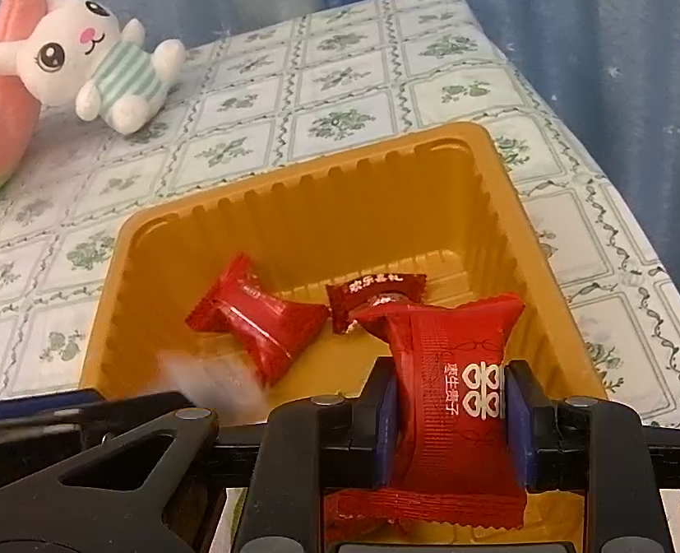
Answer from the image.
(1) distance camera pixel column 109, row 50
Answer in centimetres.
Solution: 54.3 centimeters
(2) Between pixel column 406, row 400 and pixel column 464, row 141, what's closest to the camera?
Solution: pixel column 406, row 400
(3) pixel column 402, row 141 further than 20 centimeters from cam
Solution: yes
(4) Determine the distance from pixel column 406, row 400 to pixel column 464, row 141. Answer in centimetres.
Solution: 21.6 centimeters
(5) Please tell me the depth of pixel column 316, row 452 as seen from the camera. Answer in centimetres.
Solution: 8.5 centimeters
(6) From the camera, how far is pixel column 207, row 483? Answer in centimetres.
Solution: 8.9 centimeters
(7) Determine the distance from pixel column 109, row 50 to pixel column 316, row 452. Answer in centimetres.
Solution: 56.2 centimeters
